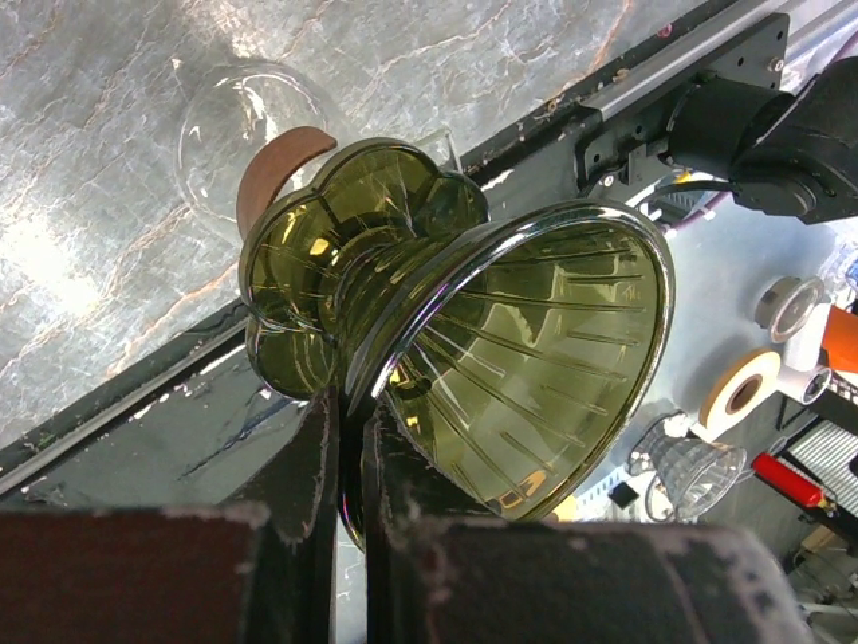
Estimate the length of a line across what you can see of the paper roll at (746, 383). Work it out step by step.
Real size: about 12.3 cm
Edge pixels: (702, 421), (779, 357)
Size in pixels = sqrt((779 - 702)^2 + (421 - 357)^2) = 100 px
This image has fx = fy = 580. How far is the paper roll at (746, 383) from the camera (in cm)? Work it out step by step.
Distance = focal length * real size / size in pixels = 580 * 12.3 / 100 = 71.3 cm
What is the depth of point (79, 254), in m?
0.283
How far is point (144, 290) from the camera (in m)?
0.308
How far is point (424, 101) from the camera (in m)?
0.329
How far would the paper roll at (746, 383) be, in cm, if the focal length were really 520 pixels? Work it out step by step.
Distance = focal length * real size / size in pixels = 520 * 12.3 / 100 = 64.0 cm
